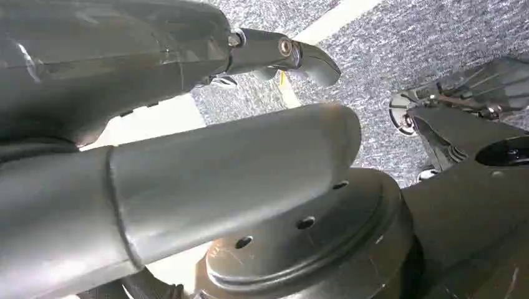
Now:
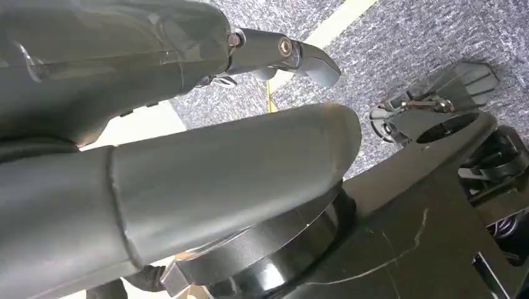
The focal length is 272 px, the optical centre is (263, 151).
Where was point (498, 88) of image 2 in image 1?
out of view
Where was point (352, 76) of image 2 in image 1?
[377, 57]
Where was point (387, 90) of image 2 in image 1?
[414, 77]
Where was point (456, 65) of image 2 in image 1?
[500, 61]
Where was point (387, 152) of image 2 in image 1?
[399, 143]
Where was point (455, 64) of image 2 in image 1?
[499, 60]
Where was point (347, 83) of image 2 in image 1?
[371, 64]
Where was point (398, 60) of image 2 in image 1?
[434, 46]
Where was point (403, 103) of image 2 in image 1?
[432, 96]
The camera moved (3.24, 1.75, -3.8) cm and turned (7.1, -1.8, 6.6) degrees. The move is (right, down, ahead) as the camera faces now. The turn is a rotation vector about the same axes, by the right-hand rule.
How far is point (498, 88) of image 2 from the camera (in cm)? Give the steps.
Match in image 1: out of view, so can't triangulate
Depth ≈ 43.3 cm
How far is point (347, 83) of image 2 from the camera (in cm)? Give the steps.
Match in image 1: (371, 64)
Lens distortion: small
With the camera's turn undone = (371, 64) rotated by (-7.1, 1.8, -6.6) degrees = (369, 87)
Disparity in x = 369 - 347 = 22 px
Pixels from centre = 369 - 263 = 106 px
Depth = (focal length · move right - pixels from centre · move ahead) / disparity = (272 · 3.24 - 106 · (-3.8)) / 22 = (881.28 - (-402.8)) / 22 = 1284.08 / 22 = 58.4 cm
